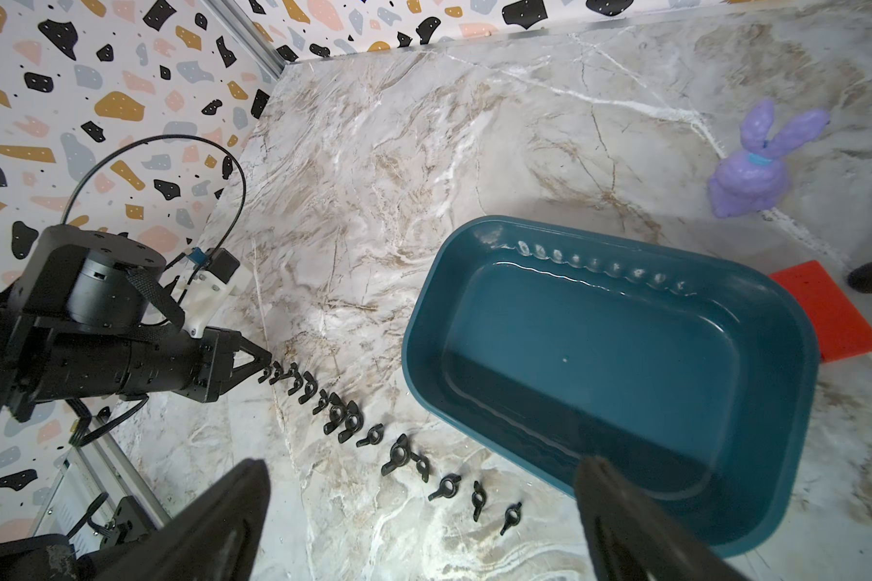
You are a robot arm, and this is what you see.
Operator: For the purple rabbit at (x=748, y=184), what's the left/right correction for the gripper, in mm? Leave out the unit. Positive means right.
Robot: 227
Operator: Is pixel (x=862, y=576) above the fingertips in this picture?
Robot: no
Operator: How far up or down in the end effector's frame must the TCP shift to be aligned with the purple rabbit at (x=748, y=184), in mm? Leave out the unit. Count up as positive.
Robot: 47
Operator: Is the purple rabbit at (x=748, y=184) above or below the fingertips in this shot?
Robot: above
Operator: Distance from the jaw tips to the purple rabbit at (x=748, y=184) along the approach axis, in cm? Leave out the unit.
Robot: 17.5
